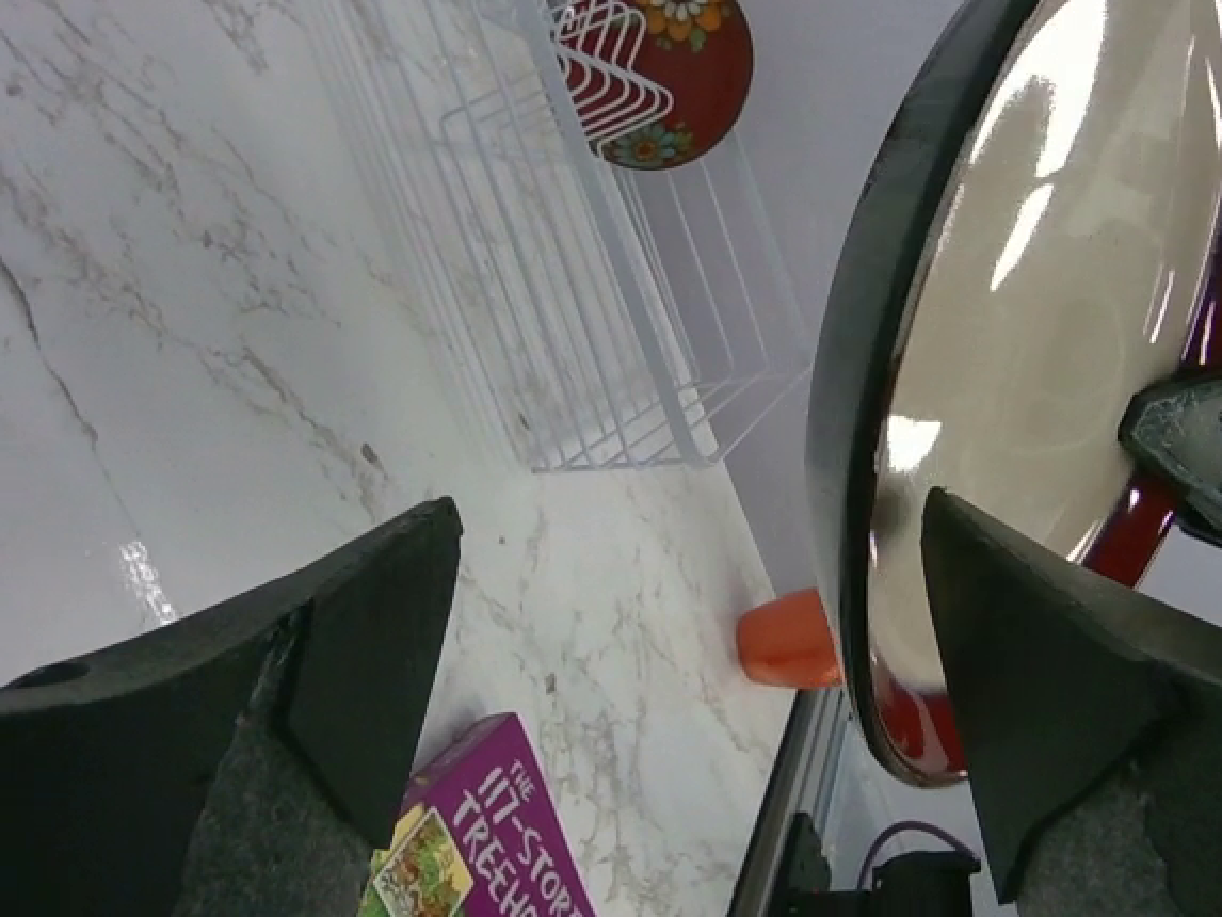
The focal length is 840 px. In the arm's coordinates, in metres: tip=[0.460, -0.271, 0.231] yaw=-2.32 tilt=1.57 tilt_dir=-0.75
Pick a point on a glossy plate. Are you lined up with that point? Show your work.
Glossy plate: at (1063, 233)
Spot straight below the gripper: (19, 724)
Offset right in the picture: about 0.025 m
Offset up in the picture: about 0.058 m
Picture right, in the arm's axes = (cos(yaw), sin(yaw)) = (cos(-2.32), sin(-2.32)) = (-0.681, -0.732)
Picture up, in the arm's axes = (-sin(yaw), cos(yaw)) = (0.732, -0.681)
Move = offset right * picture right + offset up * picture up = 0.025 * (-0.681, -0.732) + 0.058 * (0.732, -0.681) = (0.025, -0.058) m
New position = tip + move = (0.460, -0.271) + (0.025, -0.058) = (0.485, -0.329) m
Distance to move = sqrt(0.025^2 + (-0.058)^2) = 0.063 m
Lined up (within 0.02 m)? 0.063 >= 0.02, so no
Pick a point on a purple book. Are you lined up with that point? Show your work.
Purple book: at (480, 851)
Spot straight below the gripper: (19, 724)
Offset right in the picture: about 0.175 m
Offset up in the picture: about -0.004 m
Picture right, in the arm's axes = (cos(yaw), sin(yaw)) = (cos(-2.32), sin(-2.32)) = (-0.681, -0.732)
Picture up, in the arm's axes = (-sin(yaw), cos(yaw)) = (0.732, -0.681)
Move = offset right * picture right + offset up * picture up = 0.175 * (-0.681, -0.732) + (-0.004) * (0.732, -0.681) = (-0.122, -0.125) m
New position = tip + move = (0.460, -0.271) + (-0.122, -0.125) = (0.338, -0.396) m
Distance to move = sqrt((-0.122)^2 + (-0.125)^2) = 0.175 m
Lined up (within 0.02 m)? 0.175 >= 0.02, so no
